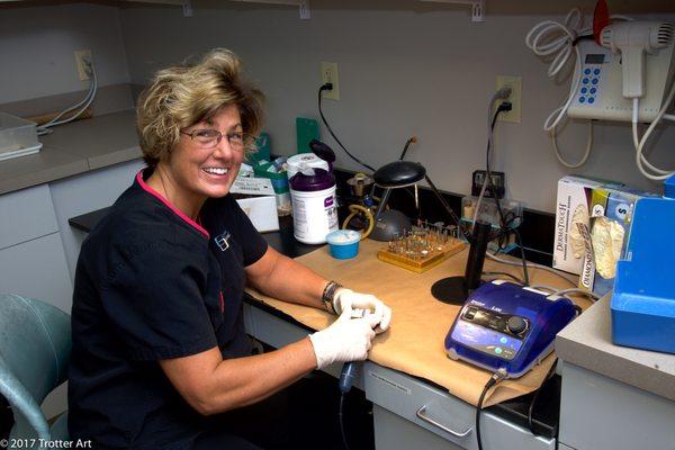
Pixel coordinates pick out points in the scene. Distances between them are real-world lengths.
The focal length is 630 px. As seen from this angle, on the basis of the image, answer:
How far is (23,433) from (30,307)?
0.26 m

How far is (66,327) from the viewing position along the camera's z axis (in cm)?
139

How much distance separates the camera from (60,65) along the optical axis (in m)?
2.75

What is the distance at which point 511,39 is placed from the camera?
154 cm

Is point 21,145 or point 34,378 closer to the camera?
point 34,378

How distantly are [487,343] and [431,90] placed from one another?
2.82 feet

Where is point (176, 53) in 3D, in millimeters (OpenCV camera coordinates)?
(-657, -698, 2572)

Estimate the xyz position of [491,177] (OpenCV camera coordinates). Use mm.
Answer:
(406, -127, 1672)

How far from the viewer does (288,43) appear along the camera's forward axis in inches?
82.6

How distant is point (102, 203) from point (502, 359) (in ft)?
5.54

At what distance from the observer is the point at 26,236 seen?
6.79ft

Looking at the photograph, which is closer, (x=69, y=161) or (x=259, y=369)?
(x=259, y=369)

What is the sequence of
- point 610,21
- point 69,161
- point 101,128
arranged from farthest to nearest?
point 101,128, point 69,161, point 610,21

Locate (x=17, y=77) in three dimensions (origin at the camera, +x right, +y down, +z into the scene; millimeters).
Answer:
(-1335, -617, 2635)

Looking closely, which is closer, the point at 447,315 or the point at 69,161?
the point at 447,315

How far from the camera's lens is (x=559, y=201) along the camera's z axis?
1400 mm

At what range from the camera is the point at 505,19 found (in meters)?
1.53

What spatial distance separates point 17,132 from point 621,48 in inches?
79.2

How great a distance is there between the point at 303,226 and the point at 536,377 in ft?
2.62

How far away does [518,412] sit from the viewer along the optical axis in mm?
1045

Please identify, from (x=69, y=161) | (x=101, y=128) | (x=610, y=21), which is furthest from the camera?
(x=101, y=128)

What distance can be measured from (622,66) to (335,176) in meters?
0.99

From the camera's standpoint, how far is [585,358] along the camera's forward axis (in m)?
0.93
